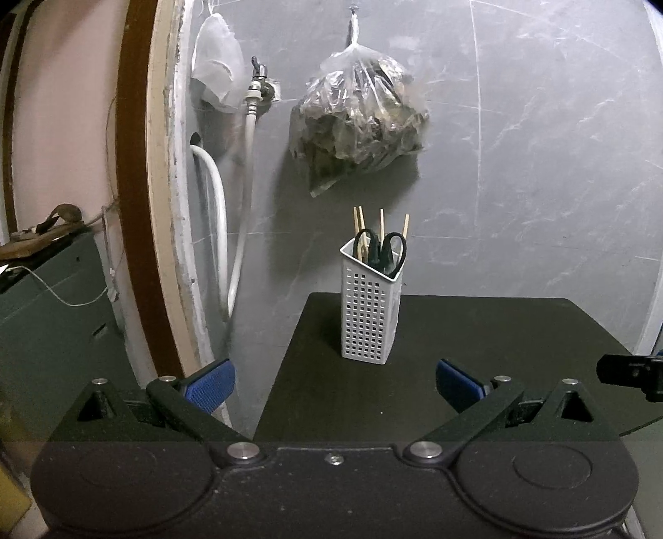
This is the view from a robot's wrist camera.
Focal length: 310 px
Operator: I'm trying to figure out if pixel (385, 368) or pixel (158, 249) is closer to the camera. Which?
Robot: pixel (385, 368)
Operator: Can you measure pixel (544, 212) to pixel (196, 98) in millimetres? Just the number.
Robot: 855
Operator: Who's farther from the camera here, pixel (544, 212) or pixel (452, 388)?
Robot: pixel (544, 212)
Operator: Estimate the camera's range to pixel (196, 98). Measure in millimetres. Just the number.
Robot: 579
Operator: Which one is closer to the lens, pixel (187, 124) or pixel (257, 361), in this image?
Robot: pixel (187, 124)
